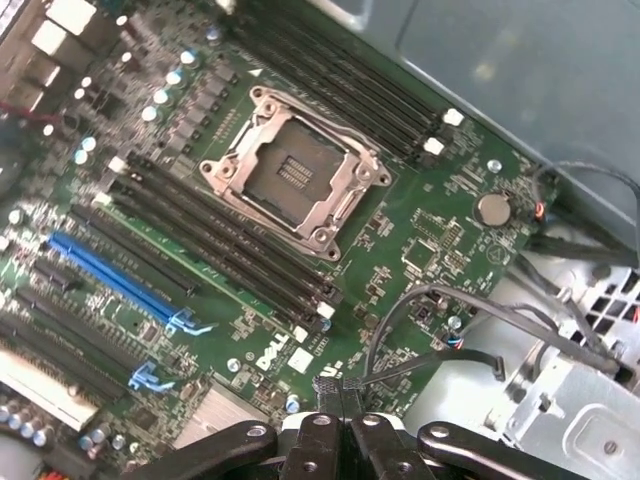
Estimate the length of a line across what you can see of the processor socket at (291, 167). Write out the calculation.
Physical size ≈ 8.3 cm
Edge pixels: (240, 133), (353, 208)
Size in pixels = √((353 − 240)² + (208 − 133)²) = 136 px
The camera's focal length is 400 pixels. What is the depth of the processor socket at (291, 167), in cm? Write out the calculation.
Depth = focal length × physical size / size in pixels = 400 × 8.3 / 136 = 24.4 cm
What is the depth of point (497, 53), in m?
0.184
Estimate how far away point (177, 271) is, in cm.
24.4
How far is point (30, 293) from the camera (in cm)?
23.8
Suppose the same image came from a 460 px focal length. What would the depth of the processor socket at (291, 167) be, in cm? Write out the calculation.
Depth = focal length × physical size / size in pixels = 460 × 8.3 / 136 = 28.1 cm
